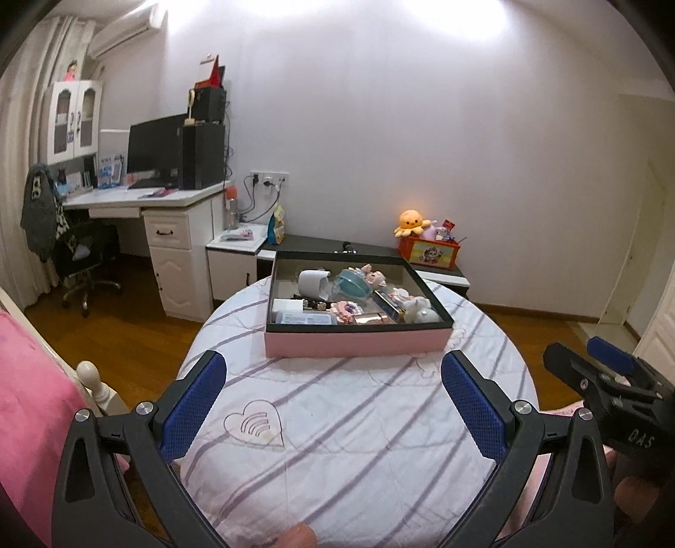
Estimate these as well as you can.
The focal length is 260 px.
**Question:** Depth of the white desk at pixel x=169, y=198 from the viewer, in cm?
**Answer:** 101.4 centimetres.

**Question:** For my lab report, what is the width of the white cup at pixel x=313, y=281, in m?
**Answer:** 0.059 metres.

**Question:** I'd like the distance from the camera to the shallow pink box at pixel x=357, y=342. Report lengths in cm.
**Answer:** 34.5 centimetres.

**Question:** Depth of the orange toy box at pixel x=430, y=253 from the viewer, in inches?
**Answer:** 54.3 inches.

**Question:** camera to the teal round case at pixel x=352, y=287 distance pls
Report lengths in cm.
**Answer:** 44.6 centimetres.

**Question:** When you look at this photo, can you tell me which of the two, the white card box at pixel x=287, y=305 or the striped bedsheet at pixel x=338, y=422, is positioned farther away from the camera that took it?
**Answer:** The white card box.

